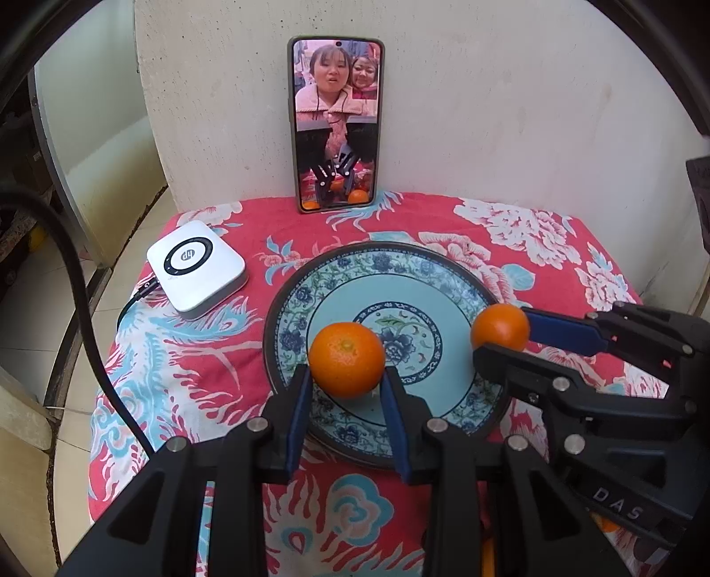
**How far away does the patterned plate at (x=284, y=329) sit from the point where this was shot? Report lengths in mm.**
152

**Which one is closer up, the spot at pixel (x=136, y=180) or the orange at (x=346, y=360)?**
orange at (x=346, y=360)

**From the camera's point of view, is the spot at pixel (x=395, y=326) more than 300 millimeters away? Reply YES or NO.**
NO

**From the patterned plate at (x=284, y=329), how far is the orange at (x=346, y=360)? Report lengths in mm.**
58

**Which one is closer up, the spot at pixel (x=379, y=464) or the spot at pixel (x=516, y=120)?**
spot at pixel (x=379, y=464)

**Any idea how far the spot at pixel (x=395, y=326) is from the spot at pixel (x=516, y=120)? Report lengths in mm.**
260

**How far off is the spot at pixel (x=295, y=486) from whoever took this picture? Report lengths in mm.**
107

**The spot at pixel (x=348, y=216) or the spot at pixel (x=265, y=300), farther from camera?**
spot at pixel (x=348, y=216)

